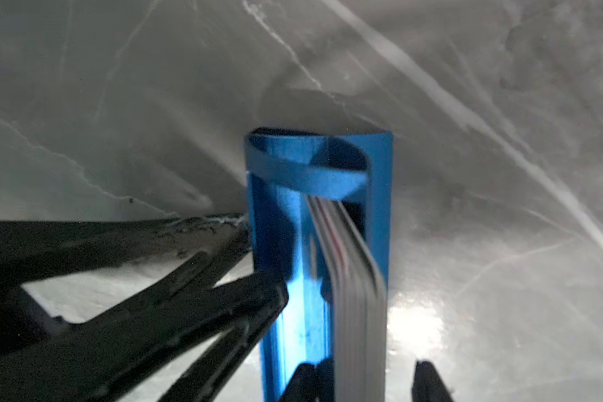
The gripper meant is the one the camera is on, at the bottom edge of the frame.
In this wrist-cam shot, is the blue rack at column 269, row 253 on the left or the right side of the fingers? Left.
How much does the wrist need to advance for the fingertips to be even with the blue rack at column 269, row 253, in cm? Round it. 3 cm.
